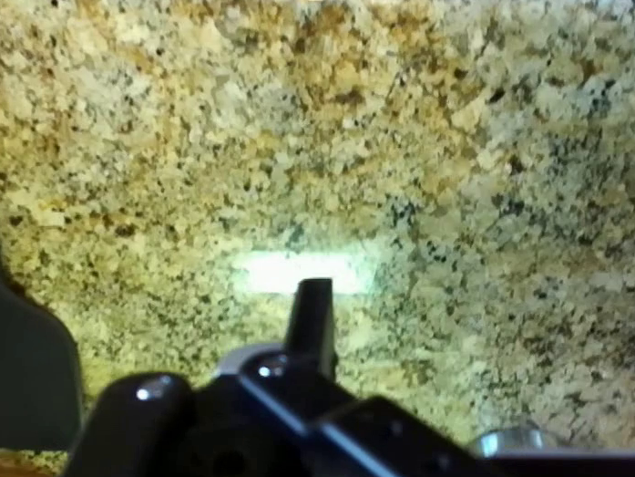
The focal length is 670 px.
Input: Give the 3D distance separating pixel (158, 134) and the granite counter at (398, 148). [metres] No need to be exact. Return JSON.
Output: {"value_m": 0.17}
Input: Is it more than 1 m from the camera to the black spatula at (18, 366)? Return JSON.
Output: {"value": false}
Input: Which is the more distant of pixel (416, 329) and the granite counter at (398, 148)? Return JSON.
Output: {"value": "pixel (416, 329)"}
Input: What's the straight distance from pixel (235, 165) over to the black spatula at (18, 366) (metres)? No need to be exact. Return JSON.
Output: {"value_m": 0.27}
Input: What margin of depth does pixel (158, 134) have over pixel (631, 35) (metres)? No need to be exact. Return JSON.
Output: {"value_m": 0.07}
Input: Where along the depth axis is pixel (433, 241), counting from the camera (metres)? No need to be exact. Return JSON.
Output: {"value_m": 0.50}
